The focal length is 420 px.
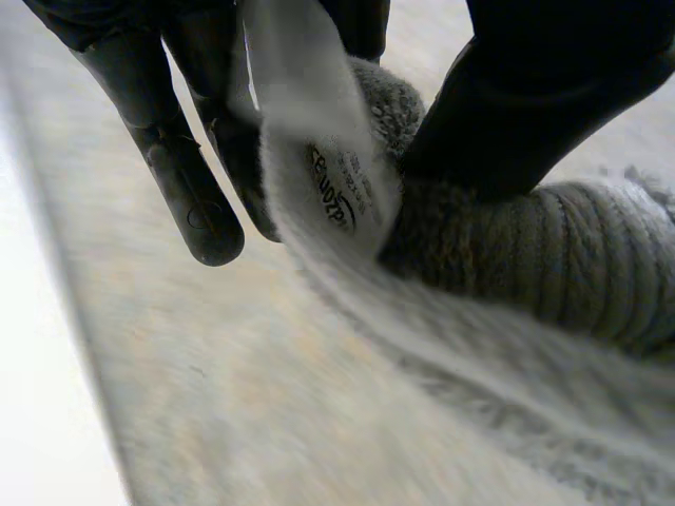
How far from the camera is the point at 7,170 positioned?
0.58m

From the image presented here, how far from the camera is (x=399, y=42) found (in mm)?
626

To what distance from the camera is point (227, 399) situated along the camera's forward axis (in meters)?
0.51

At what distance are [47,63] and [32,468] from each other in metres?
0.57

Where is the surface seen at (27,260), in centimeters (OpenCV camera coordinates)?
(-41.7, 0.6, 55.1)

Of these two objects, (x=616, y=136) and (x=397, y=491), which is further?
(x=616, y=136)

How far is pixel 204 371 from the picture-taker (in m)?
0.52

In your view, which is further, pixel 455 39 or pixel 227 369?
pixel 455 39

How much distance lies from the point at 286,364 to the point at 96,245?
30.5 centimetres

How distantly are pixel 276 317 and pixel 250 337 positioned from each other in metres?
0.04

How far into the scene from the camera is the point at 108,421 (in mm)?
504

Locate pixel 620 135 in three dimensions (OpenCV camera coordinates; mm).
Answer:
(403, -173, 586)

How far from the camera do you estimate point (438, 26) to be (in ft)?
2.07

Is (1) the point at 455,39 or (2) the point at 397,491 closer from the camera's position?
(2) the point at 397,491

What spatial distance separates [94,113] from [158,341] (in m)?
0.35

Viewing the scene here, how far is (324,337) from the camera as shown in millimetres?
525

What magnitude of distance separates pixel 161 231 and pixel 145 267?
0.173 ft

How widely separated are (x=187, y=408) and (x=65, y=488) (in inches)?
6.29

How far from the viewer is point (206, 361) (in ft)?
1.71

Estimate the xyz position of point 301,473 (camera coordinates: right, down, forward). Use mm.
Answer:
(-44, 259, 490)

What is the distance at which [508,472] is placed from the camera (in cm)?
48.8
